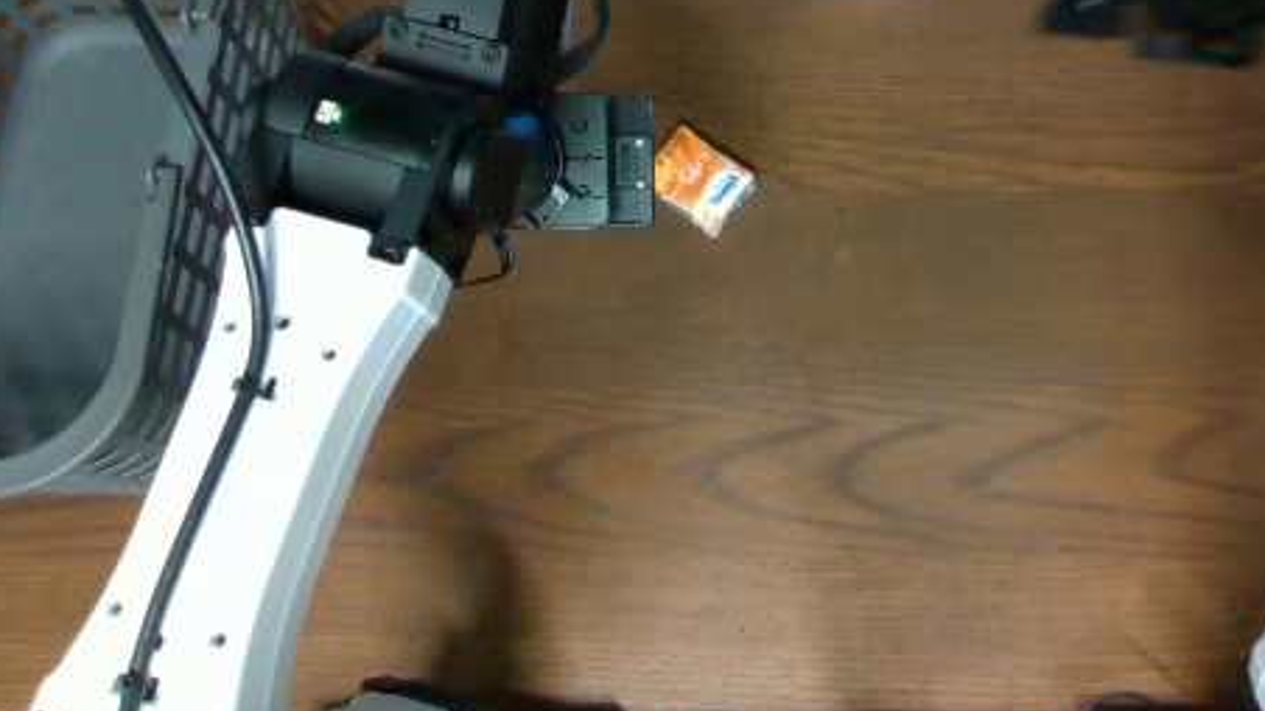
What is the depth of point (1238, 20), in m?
0.774
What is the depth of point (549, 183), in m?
0.559
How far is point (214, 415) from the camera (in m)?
0.405
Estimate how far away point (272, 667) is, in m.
0.413
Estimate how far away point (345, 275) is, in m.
0.417
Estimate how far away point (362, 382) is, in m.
0.425
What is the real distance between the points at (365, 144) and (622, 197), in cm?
18.9
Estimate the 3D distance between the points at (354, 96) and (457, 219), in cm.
5.4
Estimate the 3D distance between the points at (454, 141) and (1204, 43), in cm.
53.2
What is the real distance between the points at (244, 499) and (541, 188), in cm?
19.7
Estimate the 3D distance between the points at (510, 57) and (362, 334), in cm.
12.7
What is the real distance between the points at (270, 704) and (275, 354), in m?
0.113
